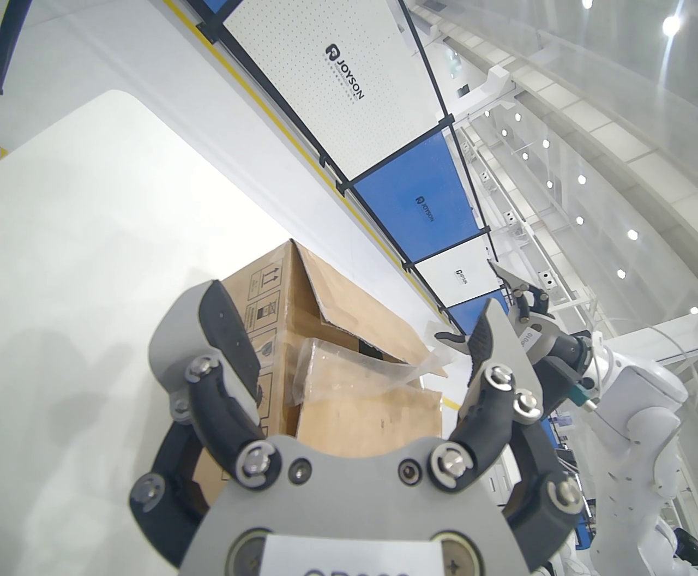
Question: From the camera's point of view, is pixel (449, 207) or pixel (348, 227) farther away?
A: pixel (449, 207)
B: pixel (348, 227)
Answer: A

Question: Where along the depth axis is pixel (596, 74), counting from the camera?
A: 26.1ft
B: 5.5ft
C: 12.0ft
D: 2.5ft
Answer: C

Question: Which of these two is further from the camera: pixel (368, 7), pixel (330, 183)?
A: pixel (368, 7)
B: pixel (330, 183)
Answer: B

